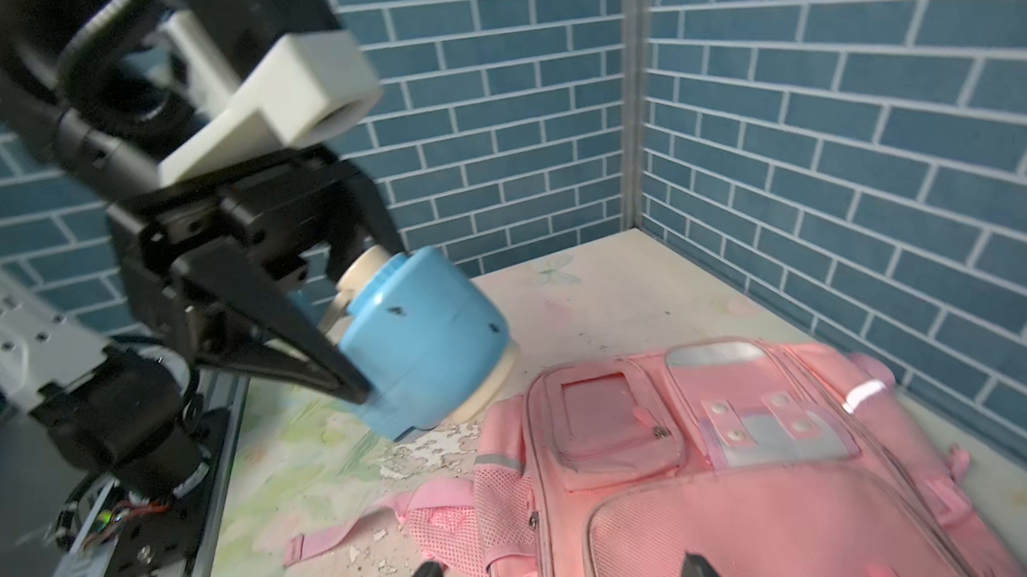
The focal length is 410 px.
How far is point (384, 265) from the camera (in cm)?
16.7
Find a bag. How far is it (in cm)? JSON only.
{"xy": [745, 452], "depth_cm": 35.2}
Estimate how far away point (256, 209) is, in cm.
15.6
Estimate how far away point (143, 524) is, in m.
0.402
